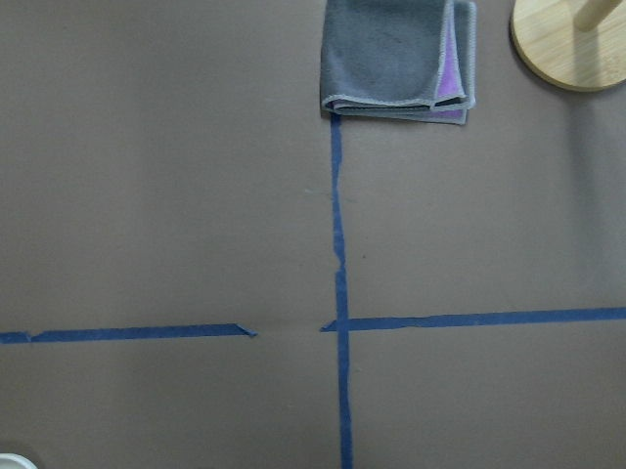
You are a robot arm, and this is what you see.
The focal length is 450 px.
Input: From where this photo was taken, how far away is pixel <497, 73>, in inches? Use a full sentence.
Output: The camera sees pixel <497, 73> at a depth of 16.3 in.
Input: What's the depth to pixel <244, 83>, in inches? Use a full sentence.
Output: Seen from the camera, pixel <244, 83> lies at a depth of 16.5 in.
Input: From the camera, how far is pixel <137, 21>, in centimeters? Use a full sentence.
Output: In this image, the depth of pixel <137, 21> is roughly 43.0 cm.
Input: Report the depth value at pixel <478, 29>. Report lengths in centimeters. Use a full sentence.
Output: Pixel <478, 29> has a depth from the camera of 42.2 cm.
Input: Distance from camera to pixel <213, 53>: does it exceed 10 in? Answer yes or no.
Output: Yes
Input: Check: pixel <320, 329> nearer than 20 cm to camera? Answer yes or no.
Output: No
